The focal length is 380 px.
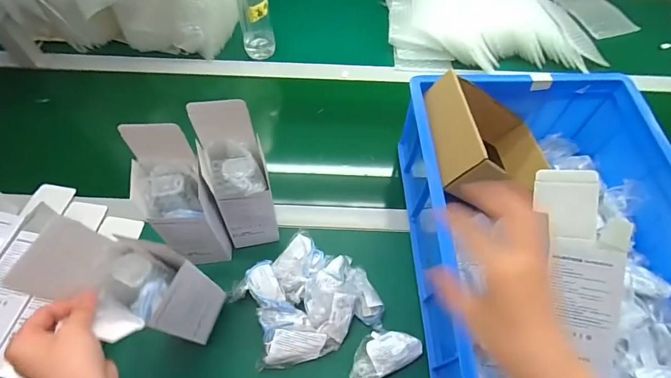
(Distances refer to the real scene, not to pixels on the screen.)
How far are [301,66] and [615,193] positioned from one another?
62.2 cm

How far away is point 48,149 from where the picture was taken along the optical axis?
0.796 m

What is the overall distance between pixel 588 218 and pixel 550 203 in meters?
0.044

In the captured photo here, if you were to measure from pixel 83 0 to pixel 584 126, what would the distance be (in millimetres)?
896

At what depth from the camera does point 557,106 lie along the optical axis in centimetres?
63.6

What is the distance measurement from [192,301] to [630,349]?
52.2cm

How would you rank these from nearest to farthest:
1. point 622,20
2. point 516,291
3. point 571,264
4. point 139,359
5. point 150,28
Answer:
point 516,291, point 571,264, point 139,359, point 150,28, point 622,20

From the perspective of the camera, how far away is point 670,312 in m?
0.495

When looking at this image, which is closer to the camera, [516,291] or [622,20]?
[516,291]

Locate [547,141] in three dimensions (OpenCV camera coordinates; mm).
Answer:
(382, -86, 685)

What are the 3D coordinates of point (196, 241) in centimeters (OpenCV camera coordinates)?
(-19.2, 7.3, 52.6)

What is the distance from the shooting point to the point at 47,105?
30.89 inches

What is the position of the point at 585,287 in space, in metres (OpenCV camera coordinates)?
(0.270, 0.107, 0.412)

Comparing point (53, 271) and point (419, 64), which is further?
point (419, 64)

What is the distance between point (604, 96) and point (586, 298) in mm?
375

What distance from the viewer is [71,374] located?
0.971 ft

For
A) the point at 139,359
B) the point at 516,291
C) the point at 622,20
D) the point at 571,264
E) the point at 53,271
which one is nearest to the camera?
the point at 516,291

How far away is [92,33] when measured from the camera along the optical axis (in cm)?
78.8

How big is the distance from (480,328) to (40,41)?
0.999m

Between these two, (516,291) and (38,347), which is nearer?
(516,291)

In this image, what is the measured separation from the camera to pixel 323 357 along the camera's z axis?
53.9 cm

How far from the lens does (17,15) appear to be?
689 millimetres

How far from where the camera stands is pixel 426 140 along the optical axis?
0.518 metres
